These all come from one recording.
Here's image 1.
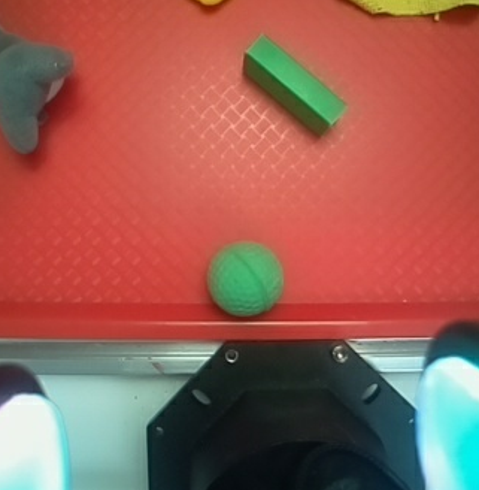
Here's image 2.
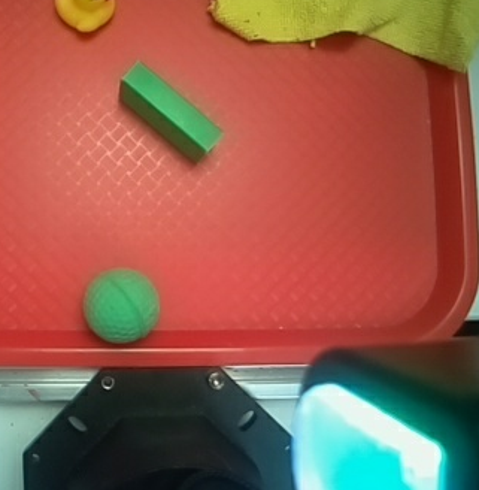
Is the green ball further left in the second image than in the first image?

yes

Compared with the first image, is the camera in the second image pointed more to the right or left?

right

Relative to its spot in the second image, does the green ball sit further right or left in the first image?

right

